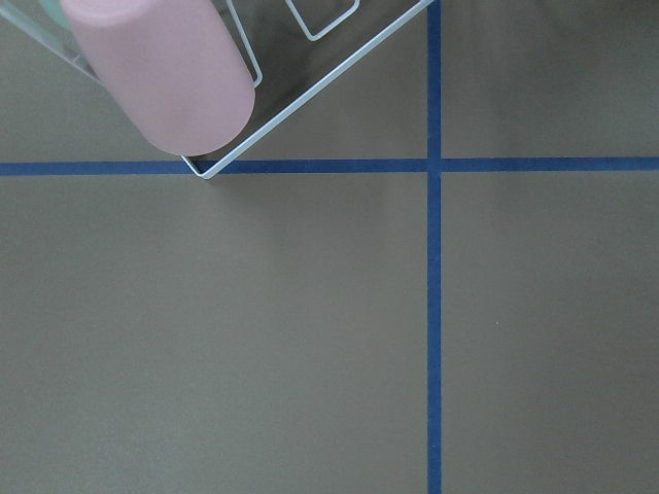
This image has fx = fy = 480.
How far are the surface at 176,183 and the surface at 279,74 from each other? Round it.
11 cm
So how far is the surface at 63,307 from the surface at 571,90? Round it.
41 cm
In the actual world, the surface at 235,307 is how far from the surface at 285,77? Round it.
18 cm
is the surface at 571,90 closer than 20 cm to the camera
No
